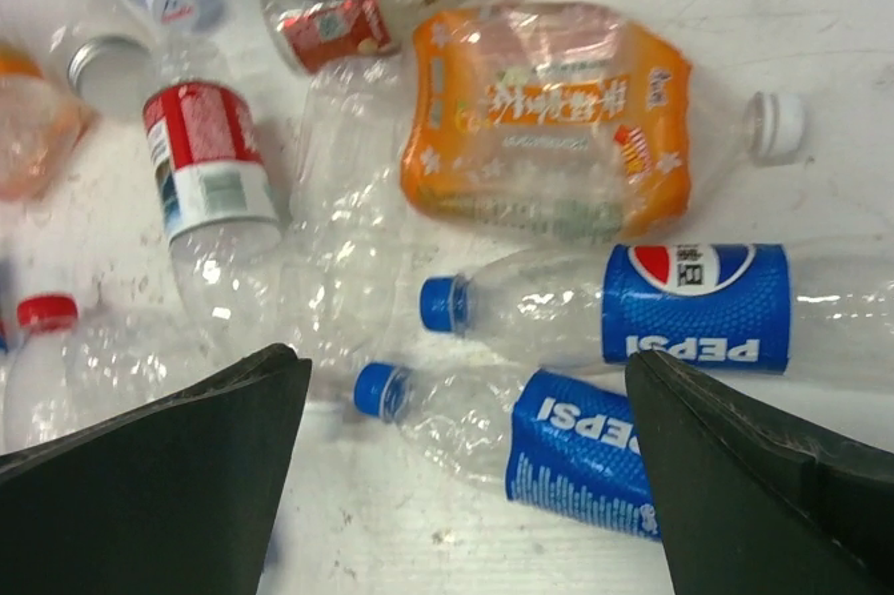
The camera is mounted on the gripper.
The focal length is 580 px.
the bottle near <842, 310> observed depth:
0.228 m
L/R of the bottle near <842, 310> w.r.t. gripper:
right
